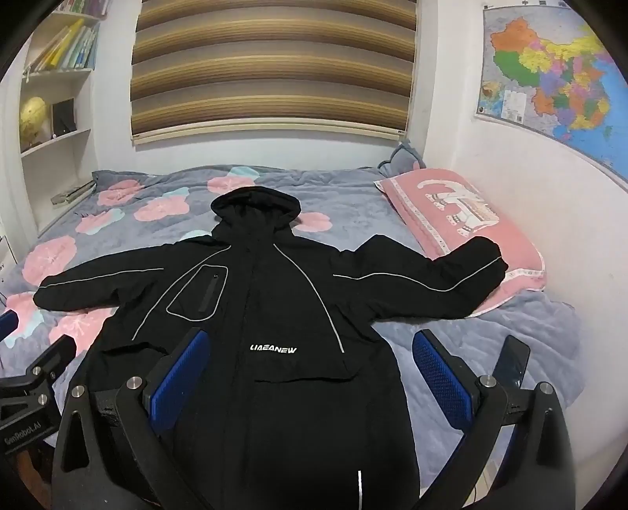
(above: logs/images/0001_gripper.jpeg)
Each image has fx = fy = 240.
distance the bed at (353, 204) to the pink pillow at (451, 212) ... 38.3 cm
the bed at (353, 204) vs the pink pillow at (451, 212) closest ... the pink pillow
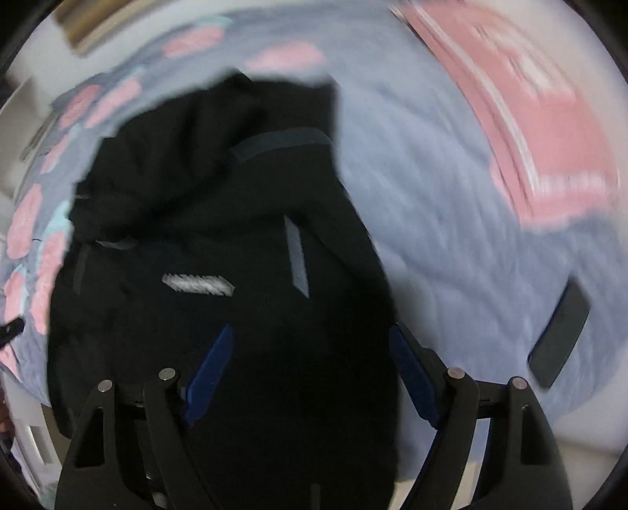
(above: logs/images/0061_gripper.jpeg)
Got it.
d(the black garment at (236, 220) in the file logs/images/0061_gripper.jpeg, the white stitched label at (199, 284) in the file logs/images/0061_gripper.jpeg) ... 8.0 cm
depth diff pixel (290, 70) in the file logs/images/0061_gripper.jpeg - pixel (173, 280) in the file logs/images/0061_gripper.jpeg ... 12.4 cm
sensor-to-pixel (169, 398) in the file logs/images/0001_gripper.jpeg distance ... 6.6 cm
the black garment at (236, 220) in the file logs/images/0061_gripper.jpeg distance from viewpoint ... 24.9 cm
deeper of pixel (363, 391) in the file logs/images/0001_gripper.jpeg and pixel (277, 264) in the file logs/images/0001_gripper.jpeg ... pixel (277, 264) in the file logs/images/0001_gripper.jpeg
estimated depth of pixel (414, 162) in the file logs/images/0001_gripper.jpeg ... 101.5 cm
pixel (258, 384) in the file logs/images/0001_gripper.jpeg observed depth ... 31.3 cm
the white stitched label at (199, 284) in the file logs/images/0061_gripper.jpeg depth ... 23.4 cm
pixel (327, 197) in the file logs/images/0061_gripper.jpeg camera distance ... 24.6 cm
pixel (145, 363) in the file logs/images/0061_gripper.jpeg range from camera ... 20.3 cm
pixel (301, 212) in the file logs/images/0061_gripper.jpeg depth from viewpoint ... 24.6 cm
